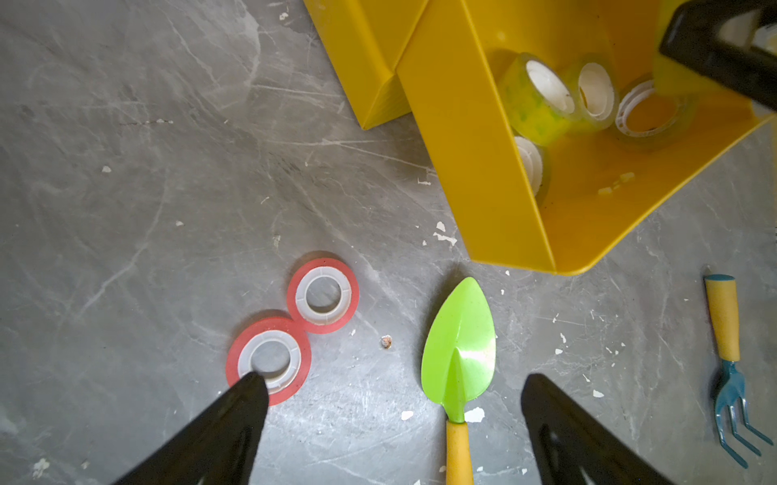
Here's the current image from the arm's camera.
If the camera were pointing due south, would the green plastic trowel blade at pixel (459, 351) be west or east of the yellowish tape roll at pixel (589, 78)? east
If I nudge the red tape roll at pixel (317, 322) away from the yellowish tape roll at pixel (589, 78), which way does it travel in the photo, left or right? left
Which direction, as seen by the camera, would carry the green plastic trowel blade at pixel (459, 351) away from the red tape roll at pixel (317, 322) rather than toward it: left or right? right
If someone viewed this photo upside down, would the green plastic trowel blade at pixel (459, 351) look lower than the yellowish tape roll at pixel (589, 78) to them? no
